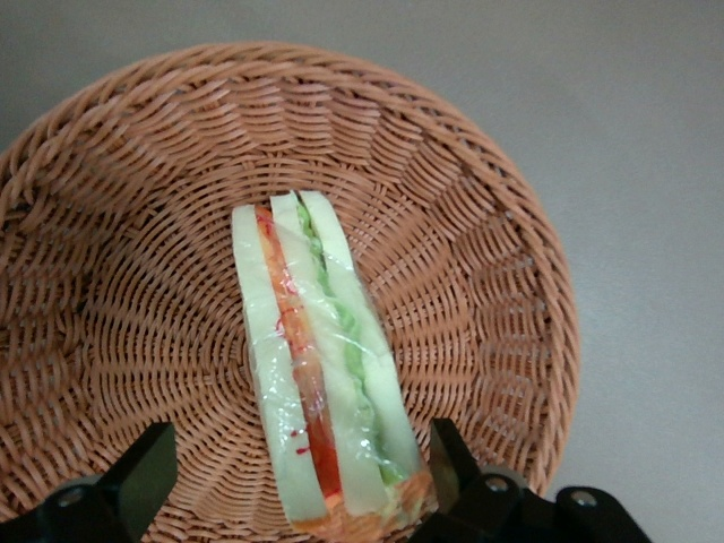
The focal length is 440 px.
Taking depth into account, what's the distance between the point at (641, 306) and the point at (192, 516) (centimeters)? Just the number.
29.1
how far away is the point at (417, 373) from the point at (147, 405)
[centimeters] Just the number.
15.0
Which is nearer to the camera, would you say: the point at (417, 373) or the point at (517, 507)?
point at (517, 507)
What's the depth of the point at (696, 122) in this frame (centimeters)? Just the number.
25.2
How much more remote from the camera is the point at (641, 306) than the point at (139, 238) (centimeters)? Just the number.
3.6
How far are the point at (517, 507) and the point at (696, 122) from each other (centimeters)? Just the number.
26.1
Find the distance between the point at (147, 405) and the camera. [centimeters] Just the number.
23.9
